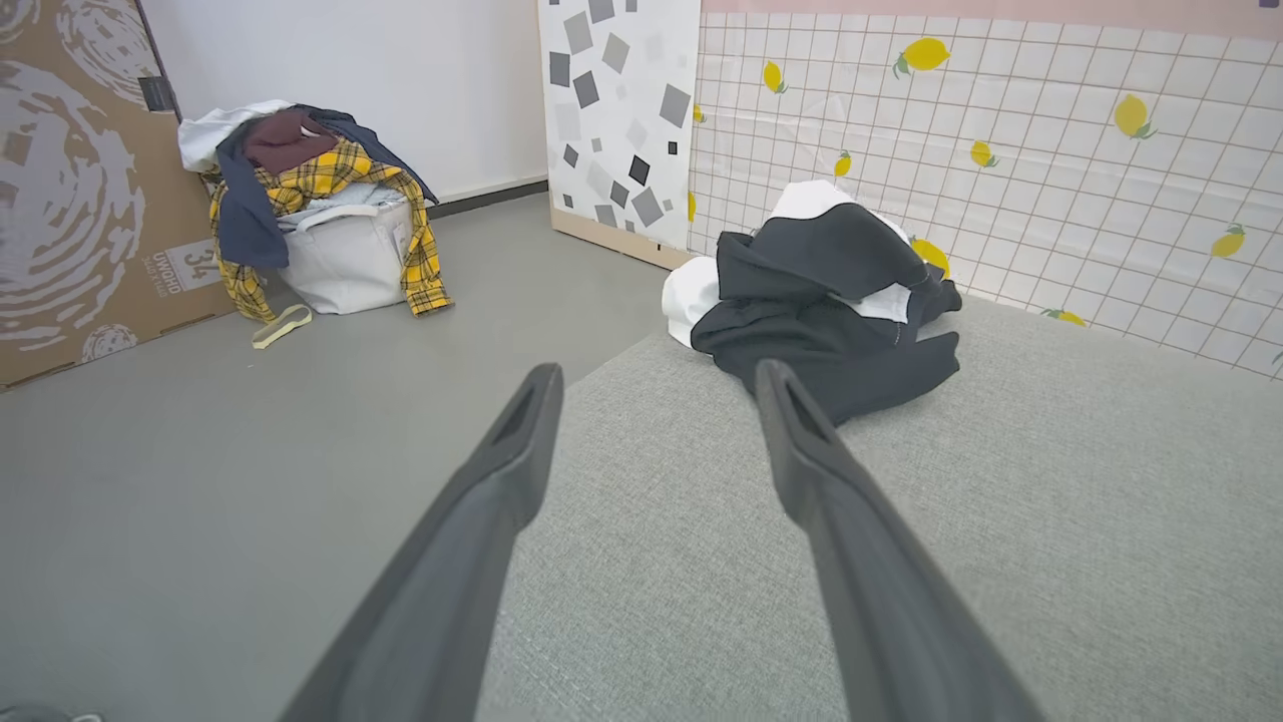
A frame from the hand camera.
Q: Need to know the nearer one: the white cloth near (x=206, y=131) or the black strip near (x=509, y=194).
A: The white cloth.
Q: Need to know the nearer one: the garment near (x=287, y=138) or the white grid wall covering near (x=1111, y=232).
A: The white grid wall covering.
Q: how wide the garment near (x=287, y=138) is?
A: 15.1 centimeters.
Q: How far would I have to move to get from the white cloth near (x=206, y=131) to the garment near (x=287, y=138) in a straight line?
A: 14.7 centimeters.
